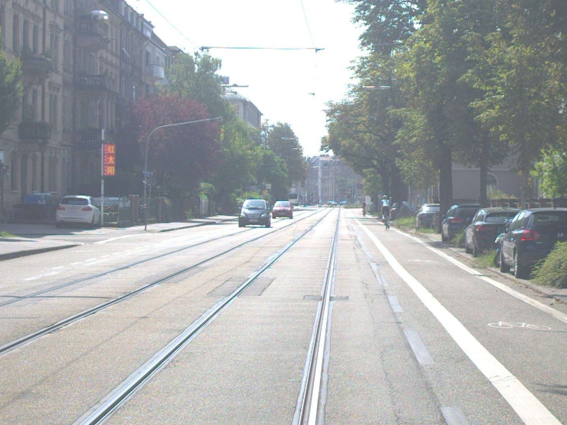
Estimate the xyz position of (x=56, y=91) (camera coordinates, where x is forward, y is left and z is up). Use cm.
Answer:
(7898, 1309, 694)

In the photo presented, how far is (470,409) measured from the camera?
10165 mm

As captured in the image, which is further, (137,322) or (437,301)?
(437,301)

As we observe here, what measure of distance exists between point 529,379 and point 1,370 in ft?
15.3

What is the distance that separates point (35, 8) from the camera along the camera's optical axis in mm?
73631

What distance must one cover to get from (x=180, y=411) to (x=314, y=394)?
1.32 meters

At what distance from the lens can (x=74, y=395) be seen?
1057 centimetres

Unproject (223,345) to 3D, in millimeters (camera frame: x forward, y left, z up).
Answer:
(14253, 627, -1377)

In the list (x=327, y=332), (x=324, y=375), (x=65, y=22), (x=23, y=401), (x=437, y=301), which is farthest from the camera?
(x=65, y=22)

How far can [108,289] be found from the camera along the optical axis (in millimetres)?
22505

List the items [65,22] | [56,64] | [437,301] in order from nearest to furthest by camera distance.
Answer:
[437,301] < [56,64] < [65,22]

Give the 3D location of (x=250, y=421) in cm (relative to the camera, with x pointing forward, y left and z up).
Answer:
(946, 23, -144)

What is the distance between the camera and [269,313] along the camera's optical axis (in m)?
17.9

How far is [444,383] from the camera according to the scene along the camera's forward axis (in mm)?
11632

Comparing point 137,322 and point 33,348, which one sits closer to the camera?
point 33,348

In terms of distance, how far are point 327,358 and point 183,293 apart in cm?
790

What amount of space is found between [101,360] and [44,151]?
6470 centimetres

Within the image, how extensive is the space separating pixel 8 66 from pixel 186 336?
37032 millimetres

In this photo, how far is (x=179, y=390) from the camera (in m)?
11.0

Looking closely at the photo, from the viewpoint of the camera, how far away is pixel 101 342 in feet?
46.9

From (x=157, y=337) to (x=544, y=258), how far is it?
15006 millimetres

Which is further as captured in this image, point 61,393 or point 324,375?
point 324,375

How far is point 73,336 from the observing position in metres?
14.9
